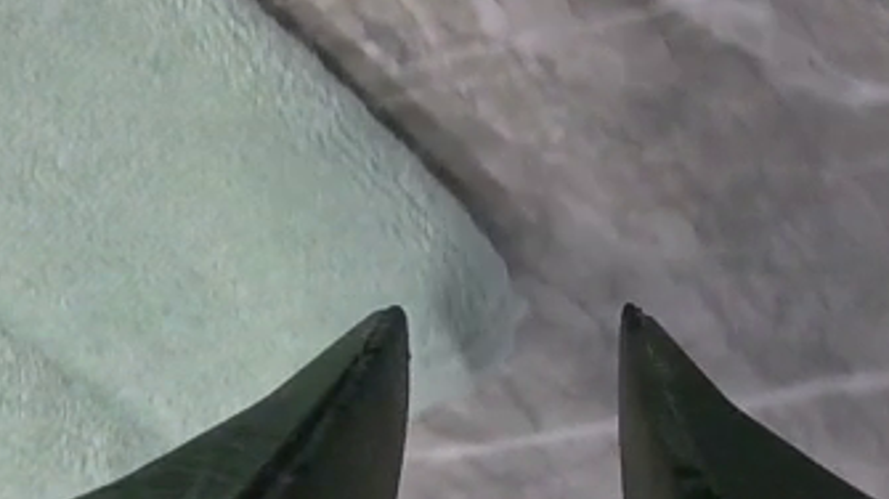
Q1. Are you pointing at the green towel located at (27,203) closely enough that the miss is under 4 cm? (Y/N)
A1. N

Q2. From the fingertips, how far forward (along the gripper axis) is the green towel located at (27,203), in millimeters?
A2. 26 mm

